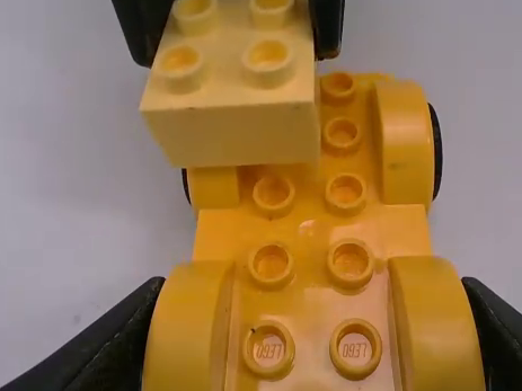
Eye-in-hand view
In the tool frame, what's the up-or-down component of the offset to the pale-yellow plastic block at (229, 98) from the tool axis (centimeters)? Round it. Move 5cm up.
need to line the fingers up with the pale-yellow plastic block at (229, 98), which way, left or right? left
